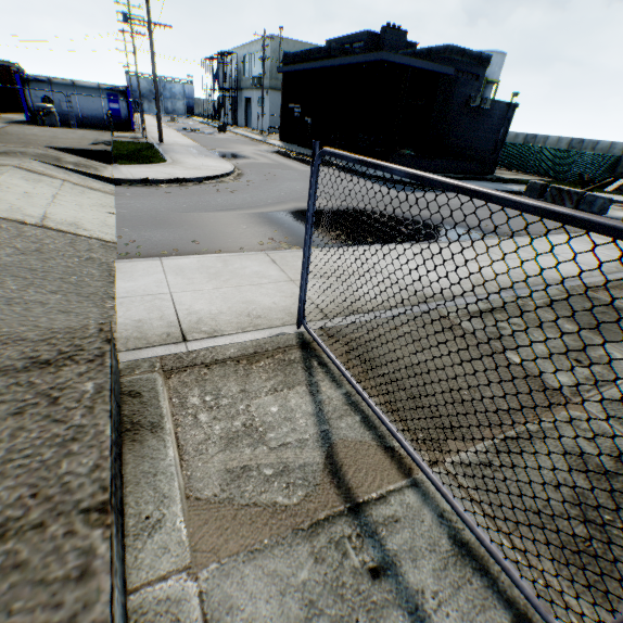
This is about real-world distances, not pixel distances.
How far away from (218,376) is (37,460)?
1.71 m

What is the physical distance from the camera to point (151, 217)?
29.4ft

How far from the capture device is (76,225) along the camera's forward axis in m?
7.21

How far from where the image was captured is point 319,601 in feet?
6.49

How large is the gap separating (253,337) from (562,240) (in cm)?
1076

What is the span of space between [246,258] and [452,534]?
5383 mm

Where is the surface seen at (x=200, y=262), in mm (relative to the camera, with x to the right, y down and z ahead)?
(-1978, -869, 6220)

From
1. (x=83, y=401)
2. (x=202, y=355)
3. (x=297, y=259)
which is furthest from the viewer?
(x=297, y=259)

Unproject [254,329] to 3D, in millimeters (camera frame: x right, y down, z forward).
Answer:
(-732, 236, 4463)

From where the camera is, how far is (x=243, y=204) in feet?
36.8

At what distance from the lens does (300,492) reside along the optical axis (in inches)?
101

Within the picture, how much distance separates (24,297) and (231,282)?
2590 millimetres

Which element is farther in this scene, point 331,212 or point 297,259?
point 331,212

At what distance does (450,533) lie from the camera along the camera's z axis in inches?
94.5

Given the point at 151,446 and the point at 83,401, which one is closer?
the point at 83,401

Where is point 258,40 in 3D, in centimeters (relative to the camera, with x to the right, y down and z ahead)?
(-646, -3318, 4361)

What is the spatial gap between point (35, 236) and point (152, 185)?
23.1ft

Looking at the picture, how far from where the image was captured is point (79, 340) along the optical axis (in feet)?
10.2

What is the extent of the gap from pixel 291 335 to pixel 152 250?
421 cm

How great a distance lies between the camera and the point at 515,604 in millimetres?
2057

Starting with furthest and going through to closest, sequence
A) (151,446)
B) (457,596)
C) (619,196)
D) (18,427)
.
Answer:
1. (619,196)
2. (151,446)
3. (18,427)
4. (457,596)

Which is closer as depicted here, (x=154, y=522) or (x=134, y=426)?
(x=154, y=522)

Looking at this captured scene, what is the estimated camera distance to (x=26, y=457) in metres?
2.06
